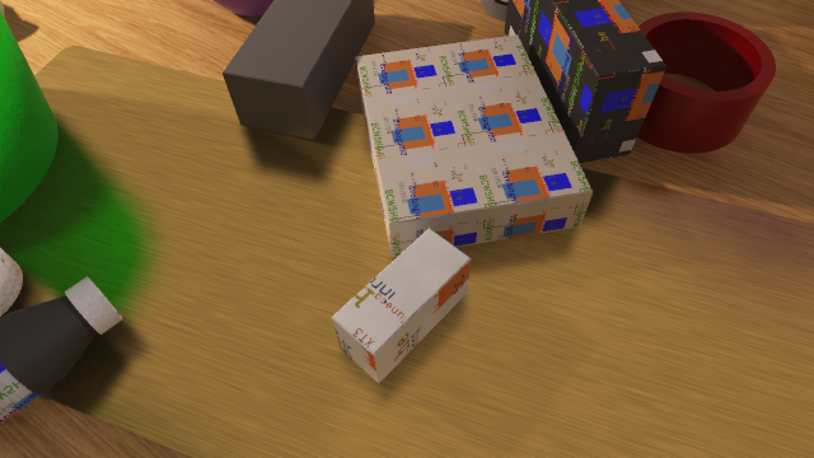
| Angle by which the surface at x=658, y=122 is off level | 90° |
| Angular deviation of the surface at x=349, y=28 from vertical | 0° |
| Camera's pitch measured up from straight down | 35° |
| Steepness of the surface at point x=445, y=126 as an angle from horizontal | 0° |
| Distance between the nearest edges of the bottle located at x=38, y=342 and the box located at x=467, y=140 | 15.4 cm |
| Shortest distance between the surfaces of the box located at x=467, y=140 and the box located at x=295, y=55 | 1.6 cm |
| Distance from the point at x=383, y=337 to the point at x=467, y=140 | 14.3 cm |
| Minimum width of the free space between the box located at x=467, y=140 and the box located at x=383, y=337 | 0.8 cm |
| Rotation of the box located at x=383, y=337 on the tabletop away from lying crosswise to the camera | 47° |
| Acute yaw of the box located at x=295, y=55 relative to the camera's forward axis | 18° |
